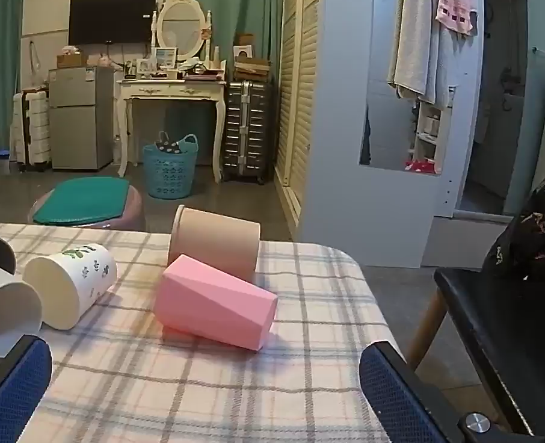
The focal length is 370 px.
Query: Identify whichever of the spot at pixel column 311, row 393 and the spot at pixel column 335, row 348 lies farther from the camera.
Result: the spot at pixel column 335, row 348
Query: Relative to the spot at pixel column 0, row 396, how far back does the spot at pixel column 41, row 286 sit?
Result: 8.7 inches
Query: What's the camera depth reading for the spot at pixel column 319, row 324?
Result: 14.2 inches
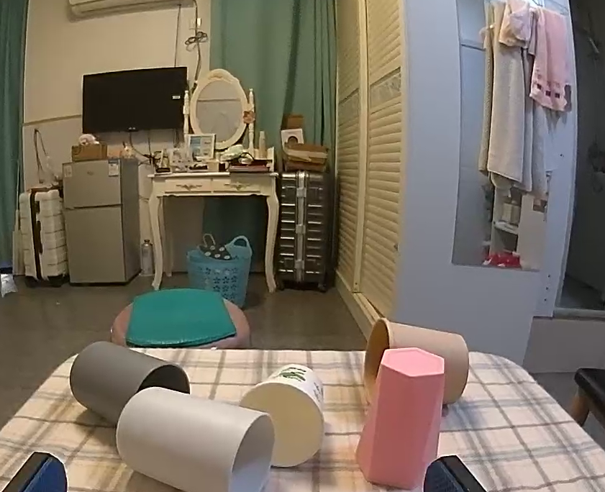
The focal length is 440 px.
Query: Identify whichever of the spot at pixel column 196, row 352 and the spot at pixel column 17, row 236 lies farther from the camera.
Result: the spot at pixel column 17, row 236
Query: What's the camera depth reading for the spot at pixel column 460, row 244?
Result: 61.0 inches
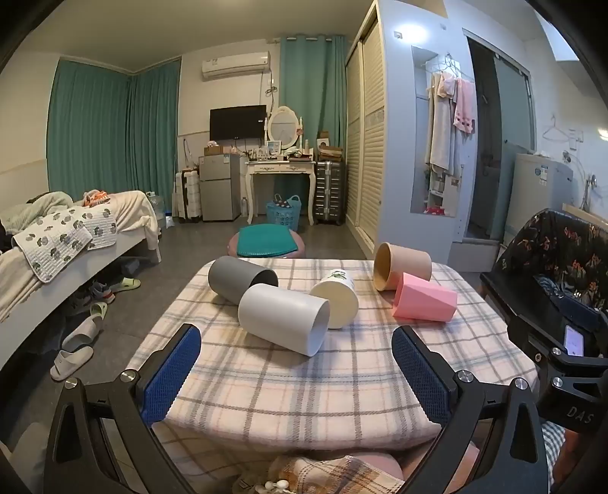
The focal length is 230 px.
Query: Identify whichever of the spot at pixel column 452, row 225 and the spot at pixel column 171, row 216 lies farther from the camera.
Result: the spot at pixel column 171, row 216
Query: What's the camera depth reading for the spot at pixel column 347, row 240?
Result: 85.9 inches
